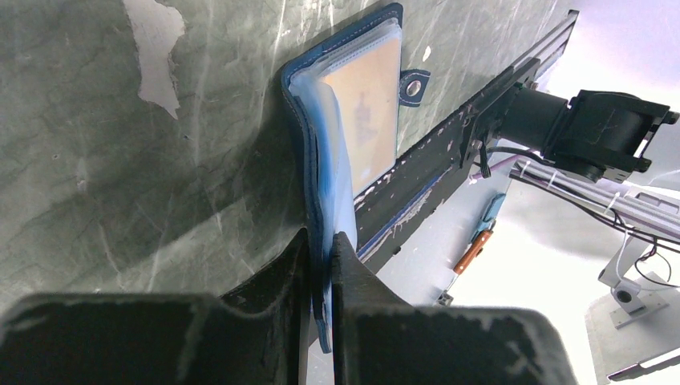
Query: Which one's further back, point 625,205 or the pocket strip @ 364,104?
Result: point 625,205
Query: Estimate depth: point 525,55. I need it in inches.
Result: approx. 16.6in
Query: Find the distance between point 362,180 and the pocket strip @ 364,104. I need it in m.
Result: approx. 0.057m
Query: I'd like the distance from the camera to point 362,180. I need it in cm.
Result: approx. 23.2cm
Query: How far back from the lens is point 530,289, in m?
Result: approx. 0.867m
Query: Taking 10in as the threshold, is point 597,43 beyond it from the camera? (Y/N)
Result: Y
